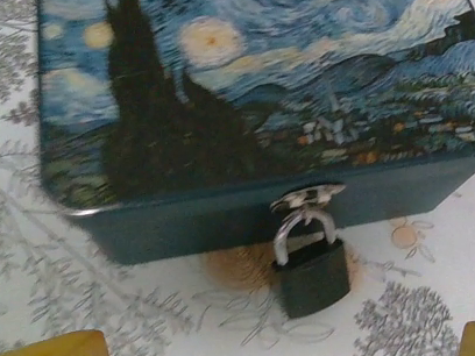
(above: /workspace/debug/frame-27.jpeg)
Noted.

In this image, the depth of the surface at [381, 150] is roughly 6.0 inches.
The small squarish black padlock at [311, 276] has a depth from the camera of 7.3 inches.
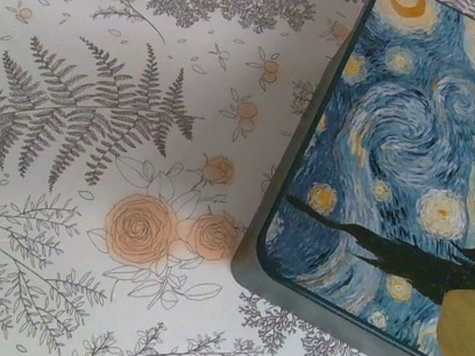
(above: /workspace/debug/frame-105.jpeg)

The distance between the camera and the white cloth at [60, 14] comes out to 11.2 inches.
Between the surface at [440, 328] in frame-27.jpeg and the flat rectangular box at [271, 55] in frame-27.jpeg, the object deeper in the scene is the surface at [440, 328] in frame-27.jpeg.
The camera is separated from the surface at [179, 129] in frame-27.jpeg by 6.1 inches.
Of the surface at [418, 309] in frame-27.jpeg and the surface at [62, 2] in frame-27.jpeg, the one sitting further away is the surface at [418, 309] in frame-27.jpeg.
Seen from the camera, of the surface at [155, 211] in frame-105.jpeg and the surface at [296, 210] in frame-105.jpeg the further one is the surface at [155, 211] in frame-105.jpeg.
